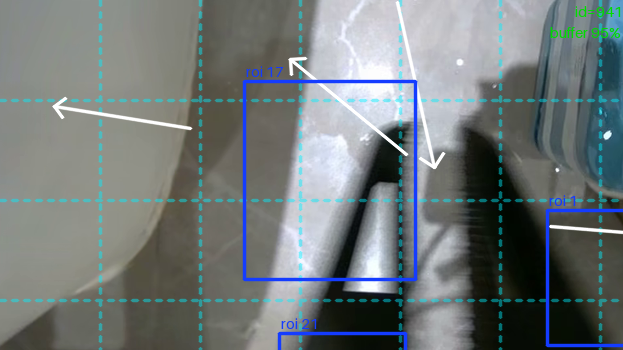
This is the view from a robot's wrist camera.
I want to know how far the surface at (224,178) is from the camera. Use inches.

16.8 in

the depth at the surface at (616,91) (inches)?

7.3 in

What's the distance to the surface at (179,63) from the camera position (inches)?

15.9 in

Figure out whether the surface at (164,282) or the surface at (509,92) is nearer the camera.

the surface at (509,92)

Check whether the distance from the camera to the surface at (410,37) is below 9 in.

no

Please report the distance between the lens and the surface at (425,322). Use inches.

15.6 in

